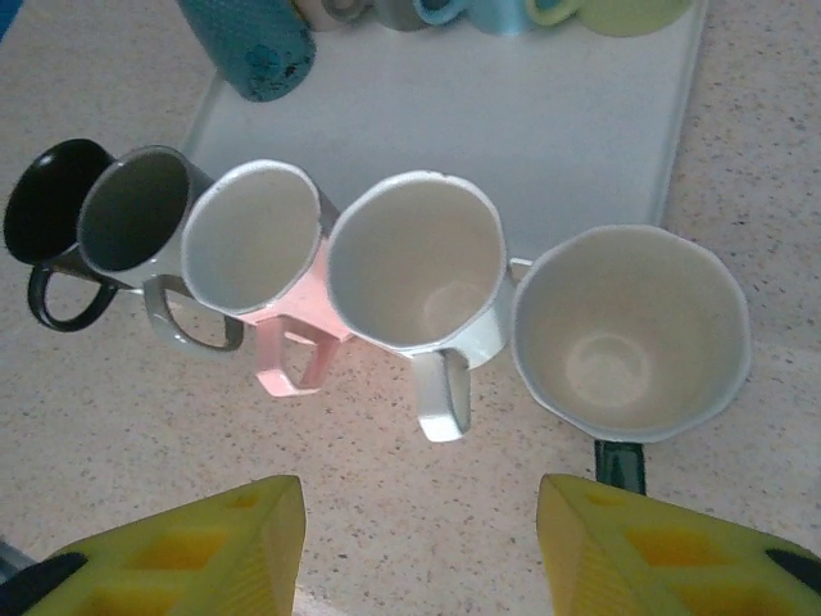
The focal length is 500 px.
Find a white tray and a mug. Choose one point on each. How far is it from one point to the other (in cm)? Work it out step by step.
White tray: at (559, 118), depth ~ 33.9 cm
Mug: at (634, 340), depth ~ 28.1 cm
Offset in the image plane ~ 14.9 cm
Depth offset = 33.9 - 28.1 = 5.8 cm
Straight-line distance = sqrt(offset in the image plane**2 + depth offset**2) = sqrt(14.9**2 + 5.8**2) = 16.0 cm
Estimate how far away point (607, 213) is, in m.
0.310
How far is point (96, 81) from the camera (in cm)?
51.2
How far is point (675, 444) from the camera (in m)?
0.266
